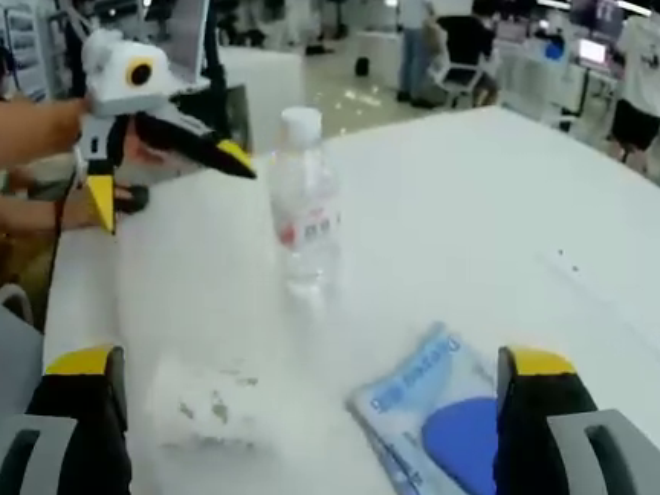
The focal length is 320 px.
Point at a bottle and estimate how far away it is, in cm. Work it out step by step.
Position in the image: (304, 187)
Edge pixels: (270, 198), (338, 195)
Span in pixels = √((338 − 270)² + (198 − 195)²) = 68 px
Actual span ≈ 5.4 cm
Distance from the camera = focal length × actual span / span in pixels = 320 × 5.4 / 68 = 25.4 cm
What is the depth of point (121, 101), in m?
0.245
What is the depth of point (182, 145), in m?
0.293
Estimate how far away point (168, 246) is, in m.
0.388
